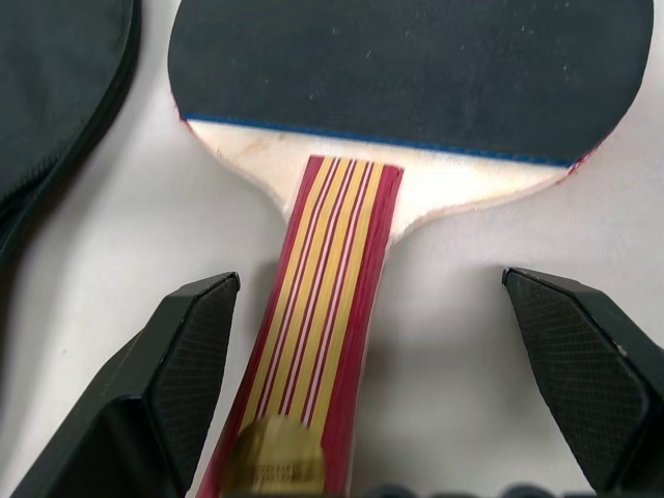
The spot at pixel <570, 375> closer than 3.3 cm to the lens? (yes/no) No.
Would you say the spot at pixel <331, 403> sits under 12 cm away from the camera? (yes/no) Yes.
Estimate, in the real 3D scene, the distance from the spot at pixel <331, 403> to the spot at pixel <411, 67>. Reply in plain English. The actual distance between the spot at pixel <331, 403> and the spot at pixel <411, 67> is close to 9.8 cm.
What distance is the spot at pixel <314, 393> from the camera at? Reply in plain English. The spot at pixel <314, 393> has a depth from the camera of 8.5 cm.
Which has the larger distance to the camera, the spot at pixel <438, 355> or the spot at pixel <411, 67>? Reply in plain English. Seen from the camera, of the spot at pixel <438, 355> and the spot at pixel <411, 67> the further one is the spot at pixel <411, 67>.
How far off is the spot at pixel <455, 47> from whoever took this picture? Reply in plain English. The spot at pixel <455, 47> sits 12.3 cm from the camera.
